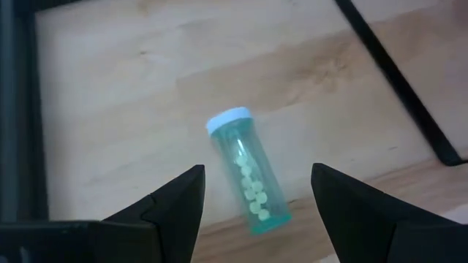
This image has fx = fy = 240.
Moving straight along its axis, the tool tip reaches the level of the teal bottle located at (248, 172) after 22 millimeters.
